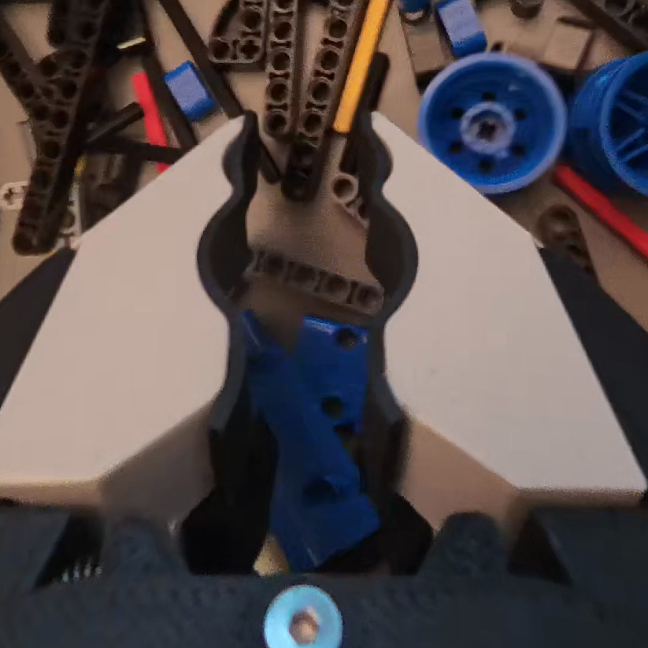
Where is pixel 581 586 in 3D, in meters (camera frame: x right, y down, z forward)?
(0.022, 0.021, 0.062)

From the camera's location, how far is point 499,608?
0.186 feet

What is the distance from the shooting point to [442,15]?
0.14 metres

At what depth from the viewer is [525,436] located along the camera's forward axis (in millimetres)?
72

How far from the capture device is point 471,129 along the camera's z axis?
140 mm

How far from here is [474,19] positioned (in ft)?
0.46

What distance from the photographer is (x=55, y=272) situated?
0.292 feet

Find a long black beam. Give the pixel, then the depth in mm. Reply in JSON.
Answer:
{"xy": [84, 70], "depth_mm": 150}

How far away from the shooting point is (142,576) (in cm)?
6.1

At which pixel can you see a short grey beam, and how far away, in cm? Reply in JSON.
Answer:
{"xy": [313, 279], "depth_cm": 15.7}

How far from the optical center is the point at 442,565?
62 mm
